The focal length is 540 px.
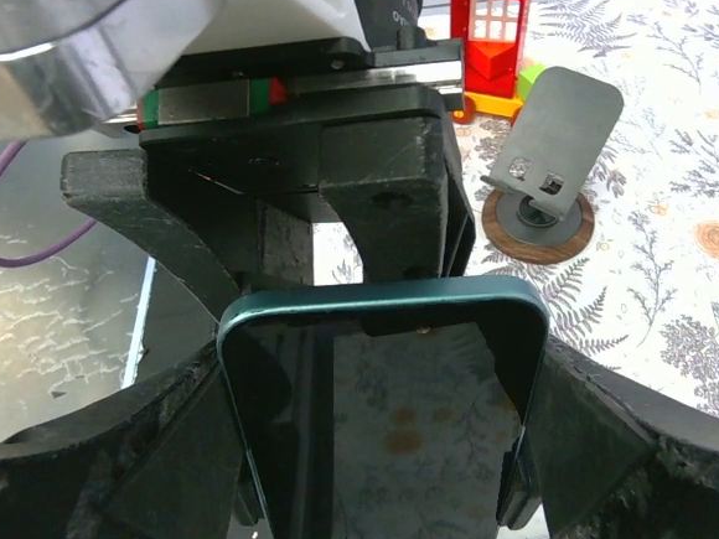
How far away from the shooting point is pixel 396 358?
11.6 centimetres

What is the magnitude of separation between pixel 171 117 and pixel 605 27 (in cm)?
63.3

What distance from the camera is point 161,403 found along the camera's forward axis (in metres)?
0.09

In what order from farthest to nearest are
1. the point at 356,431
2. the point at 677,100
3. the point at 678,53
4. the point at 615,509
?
the point at 678,53 → the point at 677,100 → the point at 356,431 → the point at 615,509

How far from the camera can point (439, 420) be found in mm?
127

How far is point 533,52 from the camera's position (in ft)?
1.92

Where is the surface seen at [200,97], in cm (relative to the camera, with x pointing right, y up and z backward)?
(-3.1, 3.3, -10.5)

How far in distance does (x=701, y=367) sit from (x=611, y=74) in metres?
0.33

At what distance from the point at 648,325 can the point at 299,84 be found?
371mm

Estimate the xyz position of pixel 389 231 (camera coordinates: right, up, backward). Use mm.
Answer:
(6, 8, -111)

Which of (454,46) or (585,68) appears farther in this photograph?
(585,68)

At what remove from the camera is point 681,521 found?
63mm

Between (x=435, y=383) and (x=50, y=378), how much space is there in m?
0.40

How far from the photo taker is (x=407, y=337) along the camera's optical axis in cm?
11.2

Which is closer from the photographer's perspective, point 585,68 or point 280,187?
point 280,187

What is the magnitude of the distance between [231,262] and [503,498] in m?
0.10

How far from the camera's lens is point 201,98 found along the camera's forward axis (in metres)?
0.10

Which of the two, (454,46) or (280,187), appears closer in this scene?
(454,46)

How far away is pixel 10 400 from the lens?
0.42 metres

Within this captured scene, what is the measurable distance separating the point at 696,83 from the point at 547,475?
0.56 m

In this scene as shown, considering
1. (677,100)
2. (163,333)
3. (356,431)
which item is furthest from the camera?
(677,100)

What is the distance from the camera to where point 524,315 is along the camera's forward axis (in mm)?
109

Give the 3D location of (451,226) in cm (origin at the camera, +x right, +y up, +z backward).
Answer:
(2.8, 1.3, -15.9)
